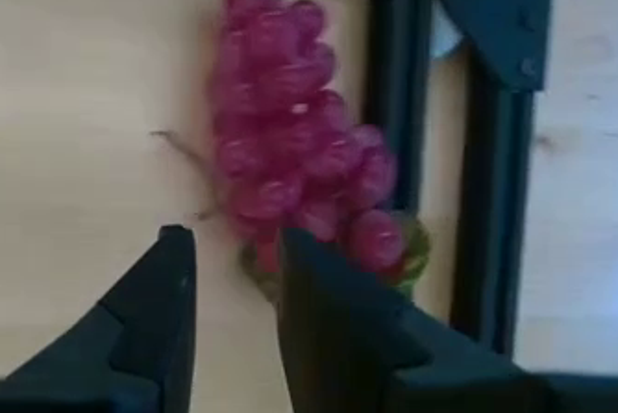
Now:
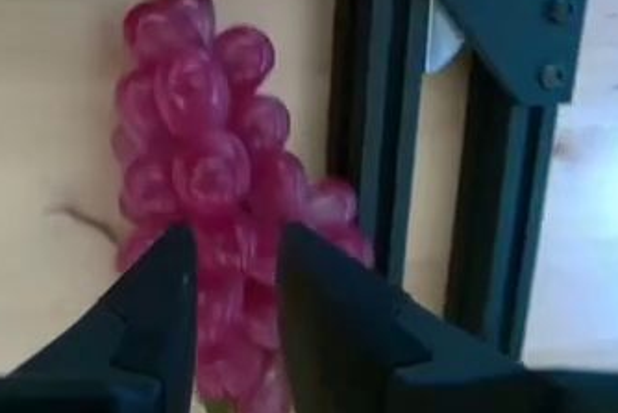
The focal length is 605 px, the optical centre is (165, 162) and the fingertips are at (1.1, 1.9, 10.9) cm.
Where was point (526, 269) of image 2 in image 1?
[518, 231]
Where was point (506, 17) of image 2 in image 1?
[491, 21]
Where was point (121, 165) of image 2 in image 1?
[207, 103]
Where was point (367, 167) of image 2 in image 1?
[391, 127]
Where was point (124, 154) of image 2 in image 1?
[213, 90]
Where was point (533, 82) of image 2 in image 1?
[515, 70]
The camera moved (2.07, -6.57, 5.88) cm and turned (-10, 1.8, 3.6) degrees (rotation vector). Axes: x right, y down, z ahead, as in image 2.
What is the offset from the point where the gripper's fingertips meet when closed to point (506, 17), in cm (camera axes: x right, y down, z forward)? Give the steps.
Same point in image 1: (491, 21)
Lens distortion: small
With the camera's turn undone = (491, 21) rotated by (10, -1.8, -3.6) degrees = (473, -114)
Parallax in y = -114 − 17 = -131 px
Pixels from centre = -114 − 162 = -276 px
Depth = (focal length × move down − pixels from centre × move ahead) / parallax = (605 × (-6.57) − (-276) × 5.88) / (-131) = (-3974.85 − (-1622.88)) / (-131) = -2351.97 / (-131) = 18.0 cm
Right of the camera = (x − centre x) × depth / focal length = (506 − 165) × 18.0 / 605 = 10.1 cm
Down from the camera = (y − centre y) × depth / focal length = (17 − 162) × 18.0 / 605 = -4.3 cm
Offset = (right, down, depth) − fingertips = (10.1, -4.3, 18.0) − (1.1, 1.9, 10.9) = (9.0, -6.2, 7.1) cm
Between the fingers? no
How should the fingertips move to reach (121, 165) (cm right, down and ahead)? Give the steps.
Same point in image 1: (207, 103)
Lens distortion: small
With the camera's turn undone = (207, 103) rotated by (10, -1.8, -3.6) degrees = (182, -8)
Parallax in y = -8 − 165 = -173 px
Pixels from centre = -8 − 162 = -170 px
Depth = (focal length × move down − pixels from centre × move ahead) / parallax = (605 × (-6.57) − (-170) × 5.88) / (-173) = (-3974.85 − (-999.6)) / (-173) = -2975.25 / (-173) = 17.2 cm
Right of the camera = (x − centre x) × depth / focal length = (121 − 165) × 17.2 / 605 = -1.3 cm
Down from the camera = (y − centre y) × depth / focal length = (165 − 162) × 17.2 / 605 = 0.1 cm
Offset = (right, down, depth) − fingertips = (-1.3, 0.1, 17.2) − (1.1, 1.9, 10.9) = (-2.4, -1.8, 6.3) cm
Between the fingers? no
